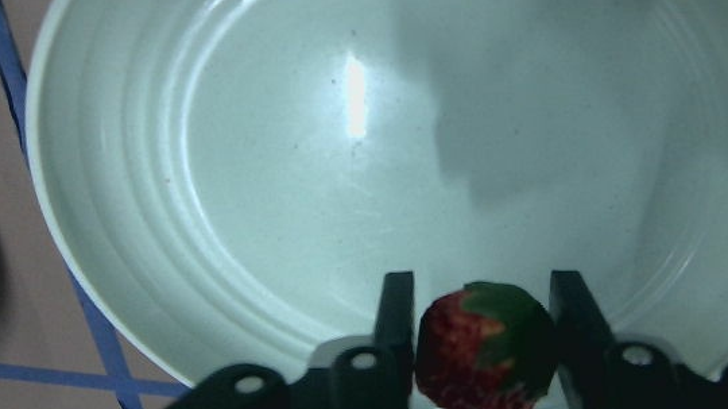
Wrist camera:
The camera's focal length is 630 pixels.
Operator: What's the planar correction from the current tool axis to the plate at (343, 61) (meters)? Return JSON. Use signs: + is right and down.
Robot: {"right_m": -0.036, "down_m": -0.061}
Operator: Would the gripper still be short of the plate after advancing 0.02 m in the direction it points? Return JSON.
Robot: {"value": false}
